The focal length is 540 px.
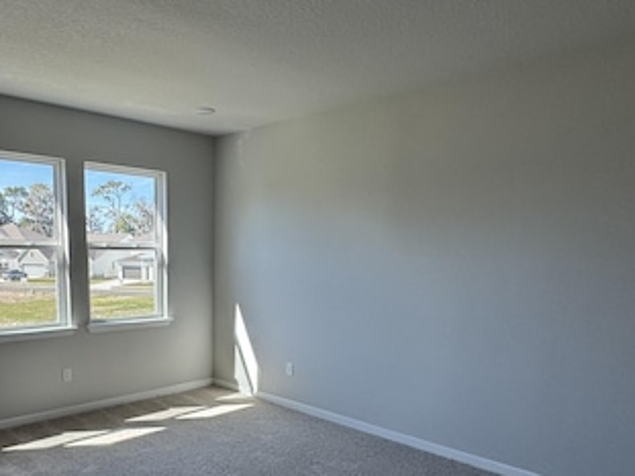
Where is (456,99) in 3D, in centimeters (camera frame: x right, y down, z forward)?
(85, -87, 396)

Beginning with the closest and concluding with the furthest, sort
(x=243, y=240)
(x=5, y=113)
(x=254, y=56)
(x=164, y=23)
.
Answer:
(x=164, y=23), (x=254, y=56), (x=5, y=113), (x=243, y=240)

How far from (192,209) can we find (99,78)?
1900 mm

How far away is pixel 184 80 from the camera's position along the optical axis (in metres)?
3.71

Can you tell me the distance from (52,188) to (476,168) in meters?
3.24

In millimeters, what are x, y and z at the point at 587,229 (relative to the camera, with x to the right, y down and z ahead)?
(1484, -1, 3415)

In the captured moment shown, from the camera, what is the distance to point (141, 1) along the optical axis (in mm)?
2568

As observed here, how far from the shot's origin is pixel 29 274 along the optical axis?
4064mm

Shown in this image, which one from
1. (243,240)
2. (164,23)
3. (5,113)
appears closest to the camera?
(164,23)

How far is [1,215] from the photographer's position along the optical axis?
154 inches

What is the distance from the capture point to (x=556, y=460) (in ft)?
11.1

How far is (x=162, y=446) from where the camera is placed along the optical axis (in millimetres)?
3624

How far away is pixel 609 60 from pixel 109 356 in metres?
4.14

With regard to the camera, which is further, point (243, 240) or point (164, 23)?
point (243, 240)

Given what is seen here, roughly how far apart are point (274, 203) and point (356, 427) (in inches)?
83.4

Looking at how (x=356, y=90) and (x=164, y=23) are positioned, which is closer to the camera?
(x=164, y=23)

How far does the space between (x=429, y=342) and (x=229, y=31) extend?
2.44 meters

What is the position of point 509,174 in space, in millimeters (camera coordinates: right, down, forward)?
(1144, -348, 3720)

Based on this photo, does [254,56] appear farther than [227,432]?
No

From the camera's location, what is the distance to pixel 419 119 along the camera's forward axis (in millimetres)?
4123

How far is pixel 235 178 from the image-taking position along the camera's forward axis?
17.6 feet

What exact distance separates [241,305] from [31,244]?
6.75 ft

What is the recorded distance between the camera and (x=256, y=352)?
5108 millimetres
